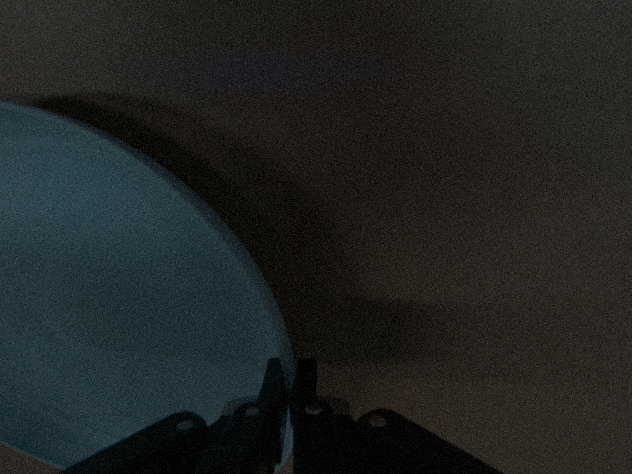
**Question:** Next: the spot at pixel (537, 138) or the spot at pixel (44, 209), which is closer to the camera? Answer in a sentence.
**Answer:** Of the spot at pixel (44, 209) and the spot at pixel (537, 138), the one nearer the lens is the spot at pixel (537, 138).

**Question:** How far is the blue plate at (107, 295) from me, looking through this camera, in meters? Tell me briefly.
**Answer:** The blue plate at (107, 295) sits 0.160 m from the camera.

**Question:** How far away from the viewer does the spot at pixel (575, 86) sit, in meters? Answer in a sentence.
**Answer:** The image puts the spot at pixel (575, 86) at a depth of 0.101 m.

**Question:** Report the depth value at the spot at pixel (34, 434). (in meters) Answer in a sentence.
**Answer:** The z-distance from the camera to the spot at pixel (34, 434) is 0.196 m.

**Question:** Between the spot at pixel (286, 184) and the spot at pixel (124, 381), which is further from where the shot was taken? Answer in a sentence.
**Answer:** Comparing how far the spot at pixel (124, 381) and the spot at pixel (286, 184) are from the camera, the farther is the spot at pixel (124, 381).

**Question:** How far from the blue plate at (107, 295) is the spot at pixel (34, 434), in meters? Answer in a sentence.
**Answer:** The estimated distance from the blue plate at (107, 295) to the spot at pixel (34, 434) is 0.102 m.

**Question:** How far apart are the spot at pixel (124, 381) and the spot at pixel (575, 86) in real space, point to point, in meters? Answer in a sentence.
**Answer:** The straight-line distance between the spot at pixel (124, 381) and the spot at pixel (575, 86) is 0.212 m.

